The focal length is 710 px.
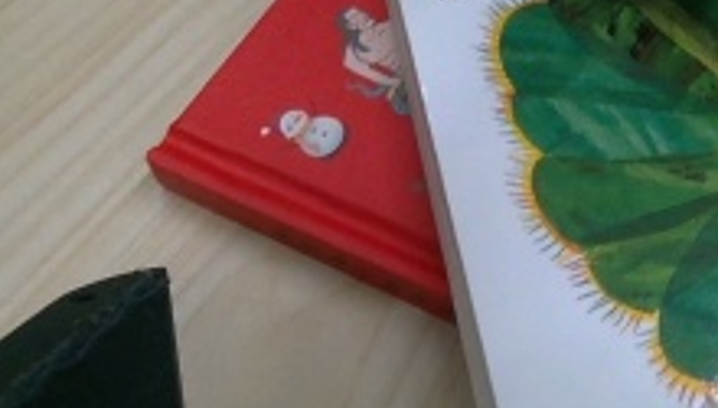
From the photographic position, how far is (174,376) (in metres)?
0.083

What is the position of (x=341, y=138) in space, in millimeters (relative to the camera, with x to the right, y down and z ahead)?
(-3, -13, 144)

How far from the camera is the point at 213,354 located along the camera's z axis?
0.438 feet

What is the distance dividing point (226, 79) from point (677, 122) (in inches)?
3.55

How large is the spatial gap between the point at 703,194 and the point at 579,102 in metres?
0.029

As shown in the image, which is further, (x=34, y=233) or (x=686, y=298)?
(x=34, y=233)

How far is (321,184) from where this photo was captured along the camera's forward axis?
0.457ft

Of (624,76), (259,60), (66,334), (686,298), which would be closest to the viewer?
(66,334)

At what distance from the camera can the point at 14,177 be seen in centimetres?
15.4

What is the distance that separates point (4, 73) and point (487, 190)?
112mm

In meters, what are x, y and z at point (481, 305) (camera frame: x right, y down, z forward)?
(0.020, 0.016, 0.111)

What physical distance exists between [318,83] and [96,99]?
50 mm

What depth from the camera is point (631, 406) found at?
101 millimetres

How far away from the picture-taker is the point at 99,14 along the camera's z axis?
6.91 inches

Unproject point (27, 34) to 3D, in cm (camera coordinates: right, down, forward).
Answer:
(-7.3, -3.8, 17.3)

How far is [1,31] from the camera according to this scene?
17.3 centimetres

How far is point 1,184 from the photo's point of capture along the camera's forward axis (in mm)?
153

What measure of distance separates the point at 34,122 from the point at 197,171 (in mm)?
42

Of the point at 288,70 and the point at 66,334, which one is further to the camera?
the point at 288,70

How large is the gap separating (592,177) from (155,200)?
0.087 meters

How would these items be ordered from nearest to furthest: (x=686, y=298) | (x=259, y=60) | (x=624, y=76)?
(x=686, y=298)
(x=624, y=76)
(x=259, y=60)

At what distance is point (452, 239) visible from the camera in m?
0.119

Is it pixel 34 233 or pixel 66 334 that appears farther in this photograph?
pixel 34 233
